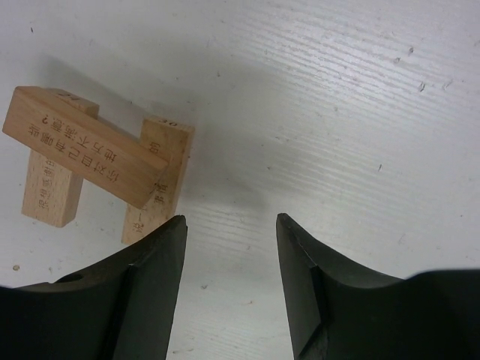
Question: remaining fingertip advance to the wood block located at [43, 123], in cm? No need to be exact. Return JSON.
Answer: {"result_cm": 3}

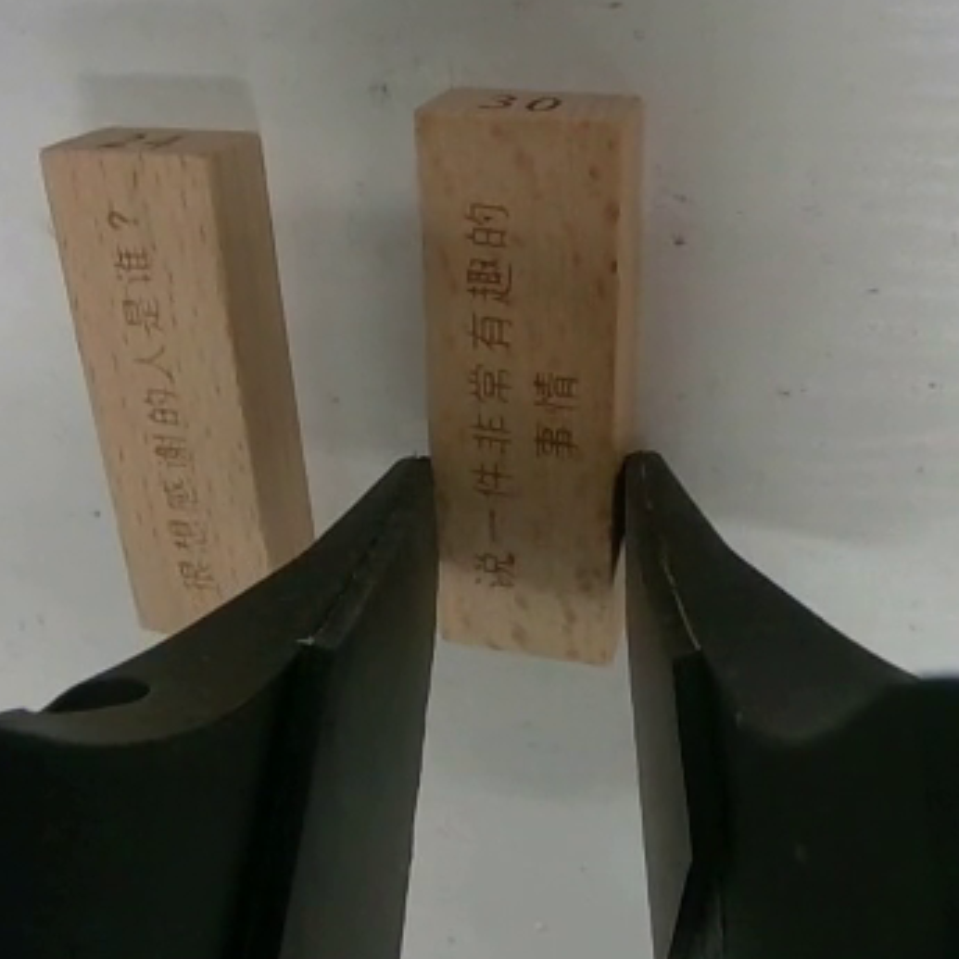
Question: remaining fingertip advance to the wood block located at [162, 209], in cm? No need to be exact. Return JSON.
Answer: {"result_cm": 2}

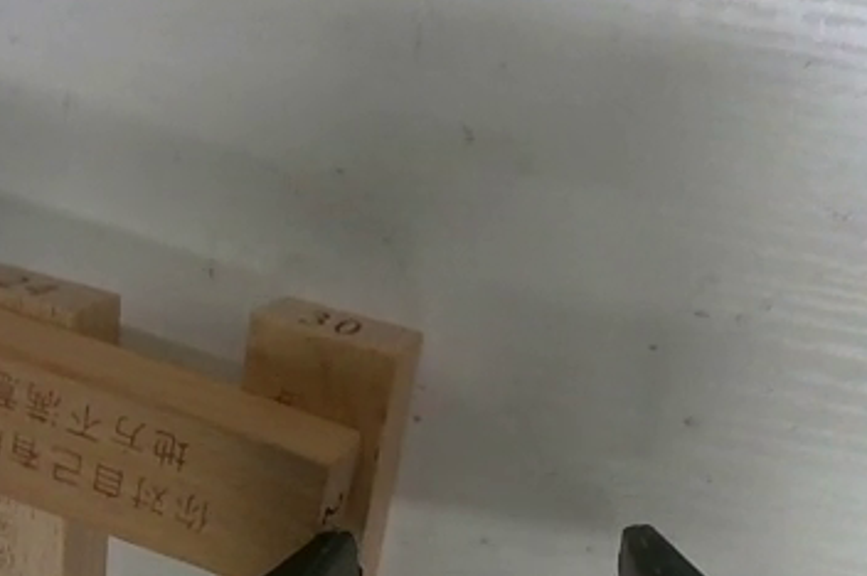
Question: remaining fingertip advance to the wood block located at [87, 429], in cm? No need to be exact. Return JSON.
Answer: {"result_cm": 1}

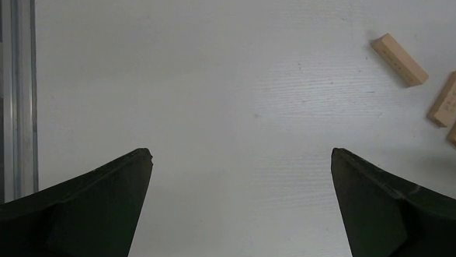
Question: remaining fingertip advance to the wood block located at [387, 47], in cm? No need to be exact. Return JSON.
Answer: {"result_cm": 22}

